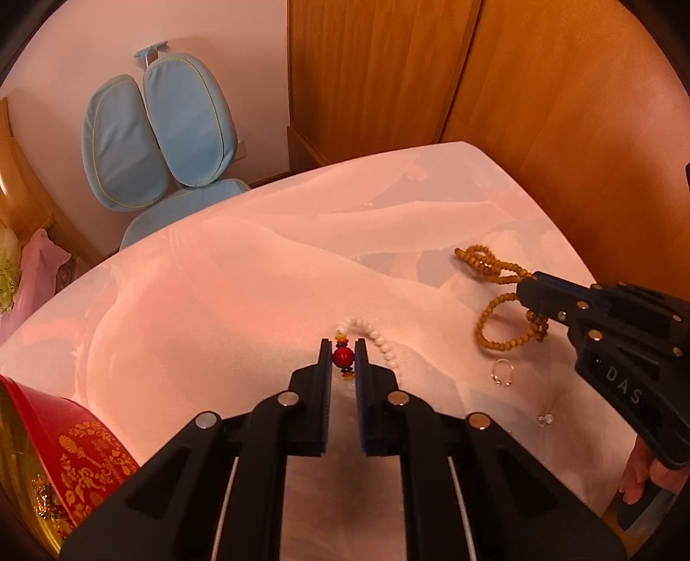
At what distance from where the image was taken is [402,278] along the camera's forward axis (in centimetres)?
19.3

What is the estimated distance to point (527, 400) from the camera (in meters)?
0.150

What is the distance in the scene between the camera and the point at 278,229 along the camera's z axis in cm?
20.6

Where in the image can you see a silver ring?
(502, 373)

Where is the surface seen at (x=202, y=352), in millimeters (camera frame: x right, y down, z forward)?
(-94, 46, 155)

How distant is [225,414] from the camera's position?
0.453ft

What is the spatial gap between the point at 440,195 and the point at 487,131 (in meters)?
0.219

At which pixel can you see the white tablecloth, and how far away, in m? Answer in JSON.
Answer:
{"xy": [215, 303], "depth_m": 0.172}

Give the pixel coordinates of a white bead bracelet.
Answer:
(380, 341)

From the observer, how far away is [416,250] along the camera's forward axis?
206 mm

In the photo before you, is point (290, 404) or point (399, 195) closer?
point (290, 404)

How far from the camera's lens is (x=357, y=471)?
0.128 metres

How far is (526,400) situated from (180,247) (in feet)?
0.989

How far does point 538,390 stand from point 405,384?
0.379ft

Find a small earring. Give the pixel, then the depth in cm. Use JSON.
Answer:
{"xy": [544, 419], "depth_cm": 14.1}

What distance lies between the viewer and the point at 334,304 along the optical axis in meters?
0.179

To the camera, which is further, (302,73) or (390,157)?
(302,73)

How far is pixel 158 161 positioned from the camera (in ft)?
1.716

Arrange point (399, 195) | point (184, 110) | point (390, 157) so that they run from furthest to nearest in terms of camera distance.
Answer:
1. point (184, 110)
2. point (390, 157)
3. point (399, 195)

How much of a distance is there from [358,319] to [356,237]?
6.7 centimetres

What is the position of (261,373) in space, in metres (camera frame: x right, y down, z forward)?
(-0.051, 0.056, 0.153)

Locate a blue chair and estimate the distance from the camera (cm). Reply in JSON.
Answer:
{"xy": [163, 141], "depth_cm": 49.1}
